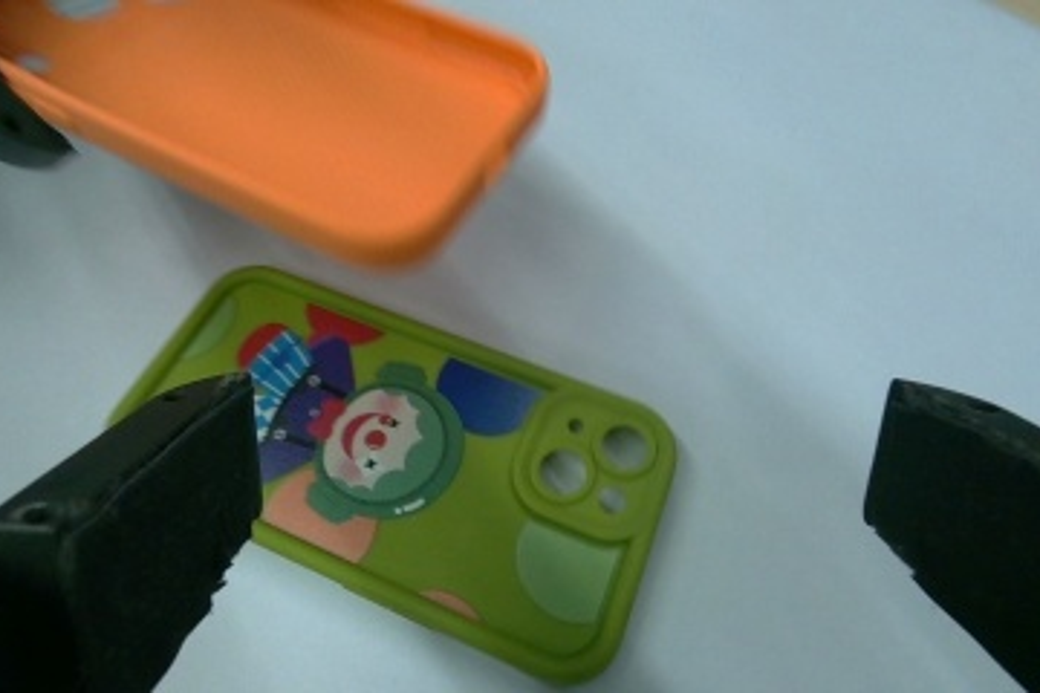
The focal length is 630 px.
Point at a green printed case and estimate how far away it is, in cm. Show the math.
Position in the image: (466, 474)
Edges: (165, 346), (643, 565)
Size in the image = sqrt((643 - 165)^2 + (565 - 346)^2) = 526 px
Real size ≈ 15.0 cm
Depth = focal length * real size / size in the image = 630 * 15.0 / 526 = 18.0 cm
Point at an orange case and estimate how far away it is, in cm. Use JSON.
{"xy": [336, 114], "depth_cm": 15.1}
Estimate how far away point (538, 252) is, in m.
0.217
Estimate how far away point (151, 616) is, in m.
0.062
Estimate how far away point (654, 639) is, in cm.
15.7
